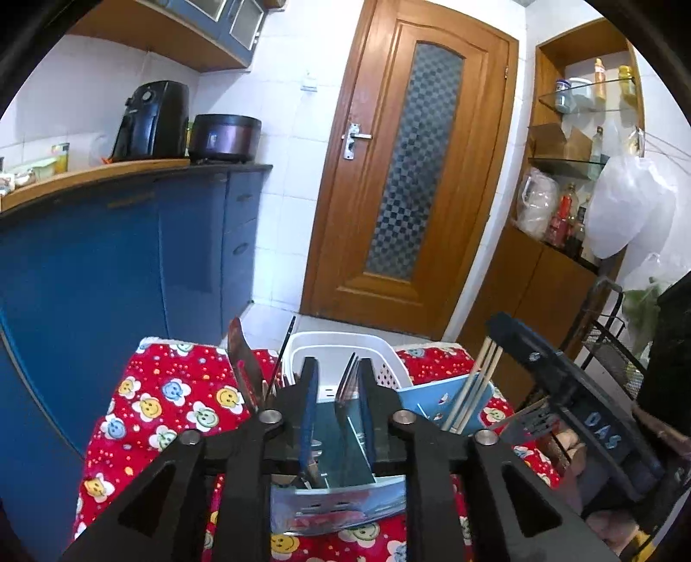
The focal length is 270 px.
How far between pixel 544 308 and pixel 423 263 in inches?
27.46

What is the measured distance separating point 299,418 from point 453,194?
53.23 inches

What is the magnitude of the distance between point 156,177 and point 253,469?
2.144 ft

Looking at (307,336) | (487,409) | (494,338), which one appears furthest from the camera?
(487,409)

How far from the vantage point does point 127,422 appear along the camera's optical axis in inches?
8.28

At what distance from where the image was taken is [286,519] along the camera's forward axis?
13.1 cm

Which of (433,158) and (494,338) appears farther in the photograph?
(433,158)

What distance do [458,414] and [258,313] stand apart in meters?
1.37

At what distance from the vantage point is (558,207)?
0.77 m

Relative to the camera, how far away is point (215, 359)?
334 millimetres

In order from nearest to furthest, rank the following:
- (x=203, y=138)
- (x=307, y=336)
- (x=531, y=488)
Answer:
(x=531, y=488)
(x=307, y=336)
(x=203, y=138)

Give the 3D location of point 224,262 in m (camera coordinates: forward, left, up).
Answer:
(1.012, 0.473, 0.139)

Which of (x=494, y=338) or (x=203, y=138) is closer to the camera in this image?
(x=494, y=338)

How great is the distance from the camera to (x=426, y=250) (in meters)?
1.31

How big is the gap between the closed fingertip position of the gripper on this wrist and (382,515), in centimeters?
17.0

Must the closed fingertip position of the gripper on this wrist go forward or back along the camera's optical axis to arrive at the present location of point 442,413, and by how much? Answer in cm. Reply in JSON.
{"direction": "forward", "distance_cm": 9.1}

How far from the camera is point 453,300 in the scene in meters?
1.42

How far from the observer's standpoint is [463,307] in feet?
4.65

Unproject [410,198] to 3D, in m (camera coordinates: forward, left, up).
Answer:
(1.208, -0.339, 0.474)

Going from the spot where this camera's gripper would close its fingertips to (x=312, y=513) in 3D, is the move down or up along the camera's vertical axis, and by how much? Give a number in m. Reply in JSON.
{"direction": "down", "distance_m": 0.102}

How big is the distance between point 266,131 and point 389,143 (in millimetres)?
602

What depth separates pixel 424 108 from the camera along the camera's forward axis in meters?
0.99

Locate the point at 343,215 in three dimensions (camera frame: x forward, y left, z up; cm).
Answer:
(125.4, -1.5, 38.9)

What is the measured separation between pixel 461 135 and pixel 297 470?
1415 millimetres

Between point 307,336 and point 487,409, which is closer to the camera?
point 307,336

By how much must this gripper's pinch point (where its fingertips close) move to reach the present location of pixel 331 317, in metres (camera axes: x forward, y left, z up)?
(1.380, 0.050, -0.087)

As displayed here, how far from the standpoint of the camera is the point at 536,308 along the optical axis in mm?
796
